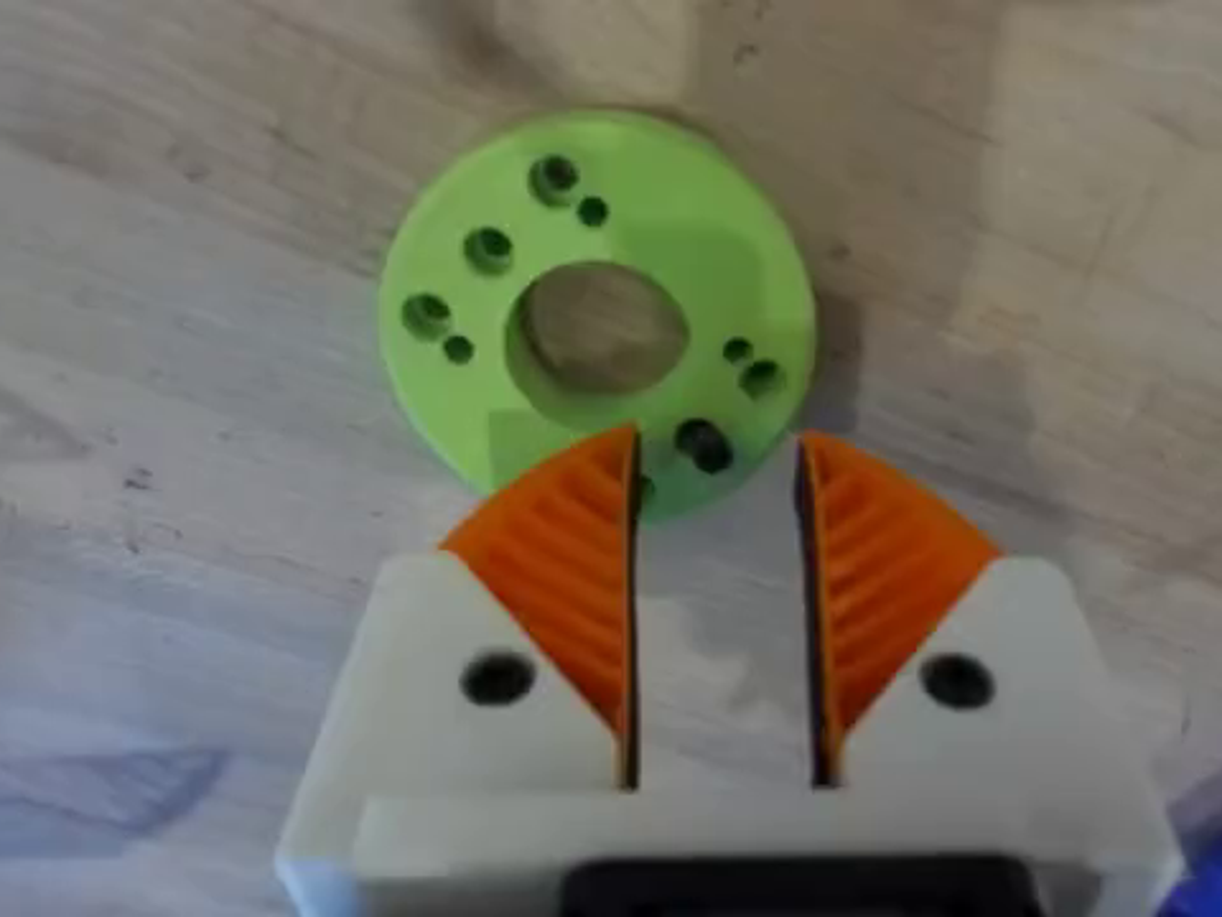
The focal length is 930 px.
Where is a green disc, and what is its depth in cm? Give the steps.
Position in the image: (599, 187)
Edges: (386, 273), (813, 344)
Size in pixels = √((813 - 386)² + (344 - 273)²) = 433 px
Physical size ≈ 8.5 cm
Depth = focal length × physical size / size in pixels = 930 × 8.5 / 433 = 18.3 cm
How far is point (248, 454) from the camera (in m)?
0.222
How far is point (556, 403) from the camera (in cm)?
20.3
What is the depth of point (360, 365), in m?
0.211
